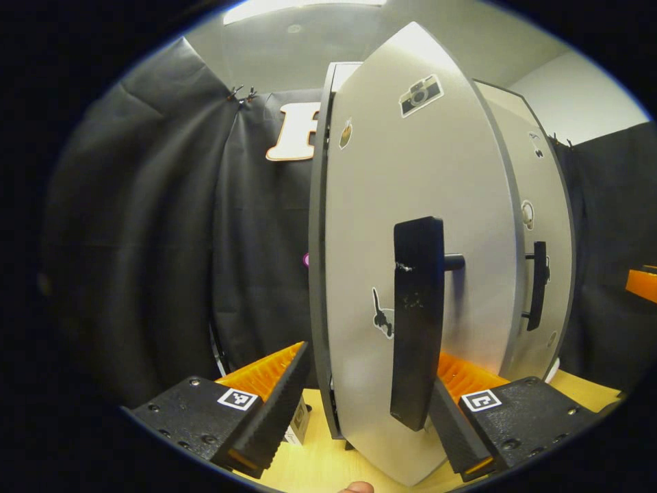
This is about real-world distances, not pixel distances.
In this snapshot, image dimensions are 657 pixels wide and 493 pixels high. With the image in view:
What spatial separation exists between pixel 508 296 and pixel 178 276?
0.673m

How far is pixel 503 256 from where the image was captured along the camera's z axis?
0.084 metres

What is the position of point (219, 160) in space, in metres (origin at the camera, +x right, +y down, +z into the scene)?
(-0.401, -0.340, 0.656)

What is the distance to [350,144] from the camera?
0.246 meters

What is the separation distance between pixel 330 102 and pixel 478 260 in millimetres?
385

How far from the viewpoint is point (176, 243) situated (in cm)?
51.0

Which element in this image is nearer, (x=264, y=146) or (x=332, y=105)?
(x=332, y=105)

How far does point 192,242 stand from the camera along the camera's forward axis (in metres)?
0.568

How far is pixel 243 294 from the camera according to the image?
0.668m

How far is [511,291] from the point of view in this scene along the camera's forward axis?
0.078m

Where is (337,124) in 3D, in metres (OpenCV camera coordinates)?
(0.005, -0.211, 0.288)

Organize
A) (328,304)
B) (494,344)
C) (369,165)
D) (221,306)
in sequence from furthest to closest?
(221,306)
(328,304)
(369,165)
(494,344)

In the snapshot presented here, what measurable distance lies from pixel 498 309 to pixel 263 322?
2.313 feet

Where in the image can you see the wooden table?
[317,468]

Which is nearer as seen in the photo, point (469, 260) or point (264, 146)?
point (469, 260)

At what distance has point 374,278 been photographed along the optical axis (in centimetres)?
19.3

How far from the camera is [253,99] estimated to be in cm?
71.0

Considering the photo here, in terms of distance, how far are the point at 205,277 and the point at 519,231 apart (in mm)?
727
